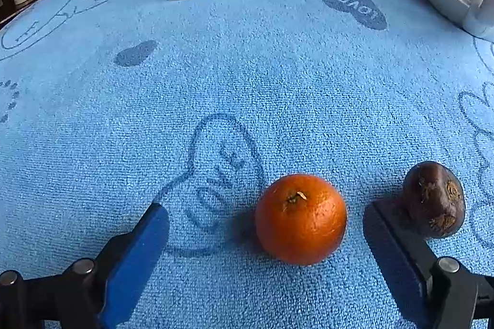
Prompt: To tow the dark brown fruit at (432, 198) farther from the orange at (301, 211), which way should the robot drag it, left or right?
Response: Right.

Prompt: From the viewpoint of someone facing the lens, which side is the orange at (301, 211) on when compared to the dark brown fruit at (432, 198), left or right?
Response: Right.

